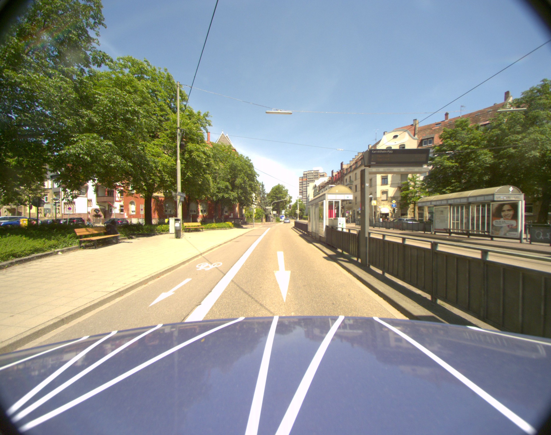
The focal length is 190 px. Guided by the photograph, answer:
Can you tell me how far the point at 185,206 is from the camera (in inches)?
1482

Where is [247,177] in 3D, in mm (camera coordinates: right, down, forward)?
(-3880, -5704, 26085)

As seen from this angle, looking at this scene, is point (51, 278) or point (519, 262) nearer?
point (51, 278)

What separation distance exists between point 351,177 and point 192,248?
56864 millimetres

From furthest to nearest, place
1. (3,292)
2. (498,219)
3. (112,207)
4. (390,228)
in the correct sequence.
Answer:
(112,207), (390,228), (498,219), (3,292)

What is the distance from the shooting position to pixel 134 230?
49.3 ft

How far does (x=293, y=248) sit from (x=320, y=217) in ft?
7.42

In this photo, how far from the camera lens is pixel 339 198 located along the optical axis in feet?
31.6

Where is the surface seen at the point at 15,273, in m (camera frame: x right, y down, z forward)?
(-6.86, 1.40, 5.09)

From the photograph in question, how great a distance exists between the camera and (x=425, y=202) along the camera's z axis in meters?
14.0

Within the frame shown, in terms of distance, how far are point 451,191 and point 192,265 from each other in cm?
2902

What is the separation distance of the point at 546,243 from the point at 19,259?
19.7 m

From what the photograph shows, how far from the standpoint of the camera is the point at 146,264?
644 cm

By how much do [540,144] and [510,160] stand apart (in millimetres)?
3404

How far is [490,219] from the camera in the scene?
35.4 feet

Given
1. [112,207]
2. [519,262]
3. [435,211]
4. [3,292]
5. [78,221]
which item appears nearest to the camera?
[3,292]

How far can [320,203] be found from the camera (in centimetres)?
1062

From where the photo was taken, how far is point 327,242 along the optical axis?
930 centimetres

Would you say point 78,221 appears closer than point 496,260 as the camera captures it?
No

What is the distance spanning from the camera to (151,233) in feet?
47.0

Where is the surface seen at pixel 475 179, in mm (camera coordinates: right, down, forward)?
(19576, -3982, 19035)

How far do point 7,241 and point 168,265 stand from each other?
6.33 meters

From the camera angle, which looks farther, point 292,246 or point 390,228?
point 390,228
